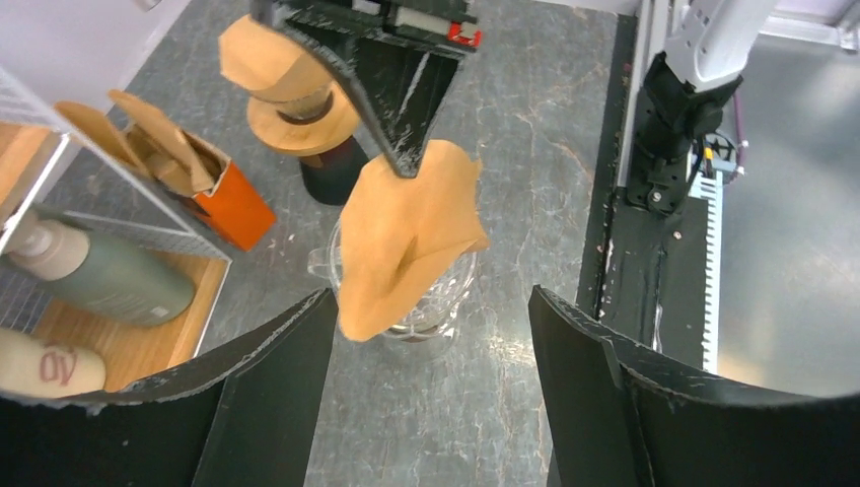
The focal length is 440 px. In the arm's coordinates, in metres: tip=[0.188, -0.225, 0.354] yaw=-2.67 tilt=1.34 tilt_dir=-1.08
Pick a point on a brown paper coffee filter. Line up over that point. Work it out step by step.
Brown paper coffee filter: at (410, 223)
Where the gripper would land: (457, 406)
Gap right in the picture ≈ -0.023 m
Gap up in the picture ≈ 0.088 m
Picture right, in the arm's axes = (cos(yaw), sin(yaw)) = (cos(-2.67), sin(-2.67)) = (-0.891, -0.454)
Picture up, in the arm's axes = (-sin(yaw), cos(yaw)) = (0.454, -0.891)
Move = gap right × picture right + gap up × picture up = -0.023 × (-0.891, -0.454) + 0.088 × (0.454, -0.891) = (0.060, -0.068) m
Target = tip + move = (0.188, -0.225) + (0.060, -0.068) = (0.248, -0.293) m
Length of the move = √(0.060² + (-0.068)²) = 0.091 m
Lined up to begin with (within 0.02 m)? 0.091 ≥ 0.02, so no
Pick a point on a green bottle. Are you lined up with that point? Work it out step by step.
Green bottle: at (96, 271)
Where the gripper would land: (457, 406)
Gap right in the picture ≈ -0.313 m
Gap up in the picture ≈ 0.100 m
Picture right, in the arm's axes = (cos(yaw), sin(yaw)) = (cos(-2.67), sin(-2.67)) = (-0.891, -0.454)
Picture up, in the arm's axes = (-sin(yaw), cos(yaw)) = (0.454, -0.891)
Move = gap right × picture right + gap up × picture up = -0.313 × (-0.891, -0.454) + 0.100 × (0.454, -0.891) = (0.324, 0.053) m
Target = tip + move = (0.188, -0.225) + (0.324, 0.053) = (0.512, -0.172) m
Length of the move = √(0.324² + 0.053²) = 0.328 m
Lined up (within 0.02 m)? 0.328 ≥ 0.02, so no
